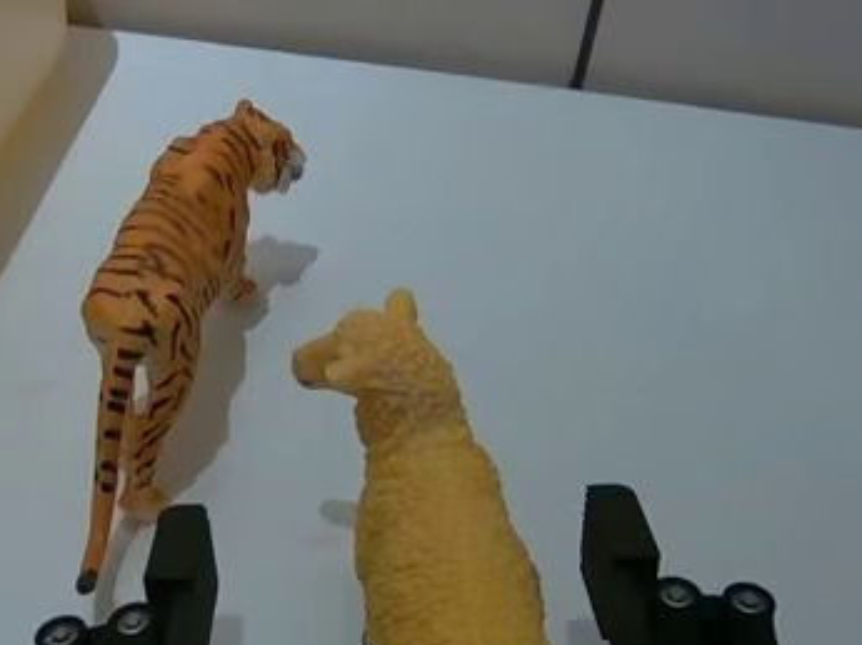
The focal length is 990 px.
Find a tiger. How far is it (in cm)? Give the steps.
Pixel: (173, 258)
Endpoints: (83, 310), (199, 361)
Apparent size = √((199 - 83)² + (361 - 310)²) = 127 px
Real size ≈ 2.7 cm
Distance = focal length · real size / apparent size = 990 · 2.7 / 127 = 21.0 cm
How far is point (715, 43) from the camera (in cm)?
37.9
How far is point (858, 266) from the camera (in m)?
0.33
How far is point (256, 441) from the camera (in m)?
0.25
